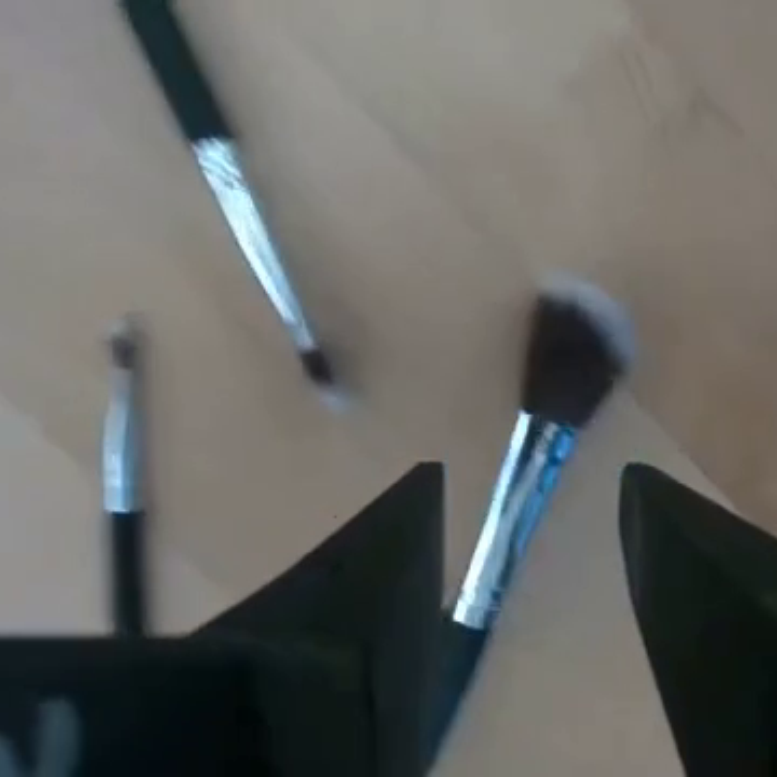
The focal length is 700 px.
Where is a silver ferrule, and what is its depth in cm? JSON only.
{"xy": [544, 441], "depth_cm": 13.8}
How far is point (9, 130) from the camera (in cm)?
12.7
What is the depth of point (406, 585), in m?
0.070
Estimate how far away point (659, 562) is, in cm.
8.9
